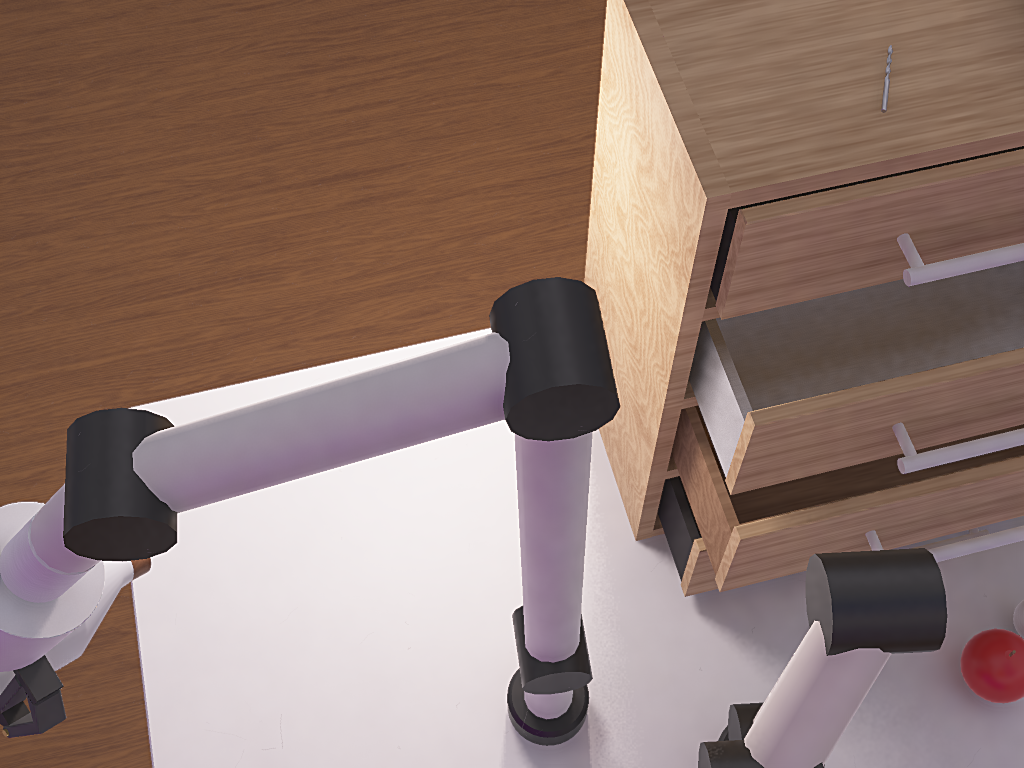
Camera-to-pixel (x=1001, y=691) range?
108.0 centimeters
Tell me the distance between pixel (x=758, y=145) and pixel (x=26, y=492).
179.5 centimeters
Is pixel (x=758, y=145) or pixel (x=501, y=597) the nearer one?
Pixel (x=758, y=145)
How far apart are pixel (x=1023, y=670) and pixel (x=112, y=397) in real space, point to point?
171.1 centimeters
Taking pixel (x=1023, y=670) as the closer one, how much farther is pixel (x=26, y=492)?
114.8 centimeters
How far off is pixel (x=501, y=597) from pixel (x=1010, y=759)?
46.1 centimeters
